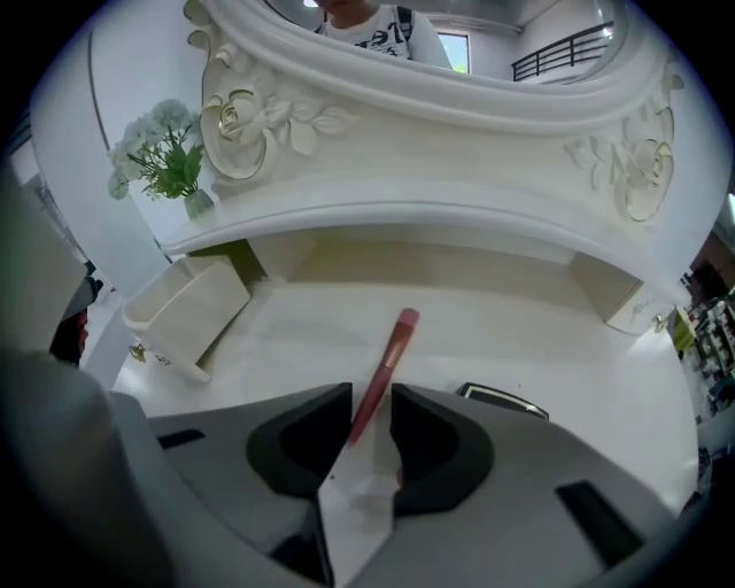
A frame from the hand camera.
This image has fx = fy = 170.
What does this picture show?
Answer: A gripper with two black-tipped jaws is reaching toward a slim reddish makeup brush on a white vanity table with an ornate mirror.
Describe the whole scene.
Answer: A gripper reaches over a white vanity table, with a slim reddish brush between its jaws and a dark-edged flat object lying to the right. An open drawer sticks out on the left, and a vase of pale flowers stands on the shelf above it. At the top, a mirror with a carved floral frame reflects a person in a white shirt with a dark print.
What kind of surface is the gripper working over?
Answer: It is working over a smooth white vanity tabletop.
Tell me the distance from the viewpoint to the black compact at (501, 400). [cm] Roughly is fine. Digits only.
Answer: 8
